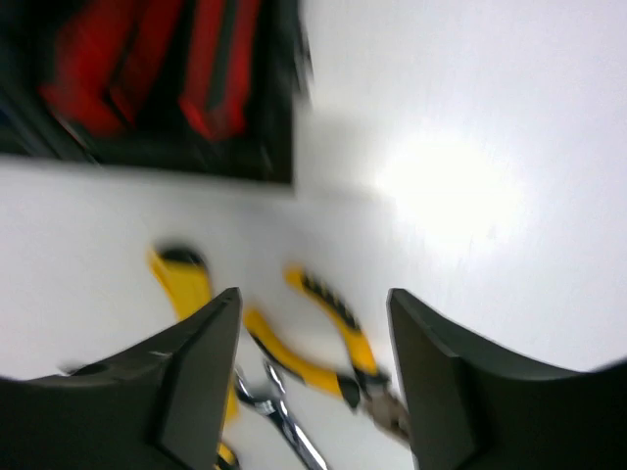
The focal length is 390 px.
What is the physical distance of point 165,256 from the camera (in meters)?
0.23

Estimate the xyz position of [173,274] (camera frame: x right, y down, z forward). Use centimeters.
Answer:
(-8.7, 2.2, 23.1)

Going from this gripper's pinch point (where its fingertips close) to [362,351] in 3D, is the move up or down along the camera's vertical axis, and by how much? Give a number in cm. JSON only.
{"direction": "down", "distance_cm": 4.7}

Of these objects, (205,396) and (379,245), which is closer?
(205,396)

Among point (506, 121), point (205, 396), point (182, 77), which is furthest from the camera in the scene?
point (506, 121)

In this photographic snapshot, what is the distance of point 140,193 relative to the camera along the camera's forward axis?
9.37 inches

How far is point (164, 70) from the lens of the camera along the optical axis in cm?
18.8

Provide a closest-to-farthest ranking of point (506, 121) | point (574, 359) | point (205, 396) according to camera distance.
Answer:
point (205, 396)
point (506, 121)
point (574, 359)

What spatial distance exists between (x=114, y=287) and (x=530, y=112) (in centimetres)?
27.9

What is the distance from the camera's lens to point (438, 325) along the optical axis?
102mm

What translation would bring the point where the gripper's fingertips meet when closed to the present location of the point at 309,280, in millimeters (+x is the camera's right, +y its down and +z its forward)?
(-4, 3, 91)

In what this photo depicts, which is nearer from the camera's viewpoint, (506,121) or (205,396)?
(205,396)

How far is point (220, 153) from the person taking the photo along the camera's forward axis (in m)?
0.19

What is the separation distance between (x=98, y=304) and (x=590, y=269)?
314 millimetres

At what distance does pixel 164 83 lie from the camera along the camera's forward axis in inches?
7.46

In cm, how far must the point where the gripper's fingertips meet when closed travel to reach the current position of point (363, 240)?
9.7

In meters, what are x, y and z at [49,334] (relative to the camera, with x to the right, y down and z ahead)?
(-0.180, 0.065, 0.255)

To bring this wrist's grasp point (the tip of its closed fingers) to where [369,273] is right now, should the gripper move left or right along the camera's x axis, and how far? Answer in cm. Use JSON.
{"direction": "right", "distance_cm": 3.4}

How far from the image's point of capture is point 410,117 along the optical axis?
8.91 inches

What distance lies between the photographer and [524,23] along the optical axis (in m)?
0.22

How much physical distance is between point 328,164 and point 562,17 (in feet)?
0.51

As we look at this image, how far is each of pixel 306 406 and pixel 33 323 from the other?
0.19 metres

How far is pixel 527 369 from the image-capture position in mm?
69

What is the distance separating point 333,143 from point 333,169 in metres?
0.02

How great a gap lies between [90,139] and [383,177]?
15.6 cm

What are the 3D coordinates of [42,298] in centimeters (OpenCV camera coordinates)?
(-18.1, 4.0, 25.1)

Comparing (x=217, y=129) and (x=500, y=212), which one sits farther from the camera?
(x=500, y=212)
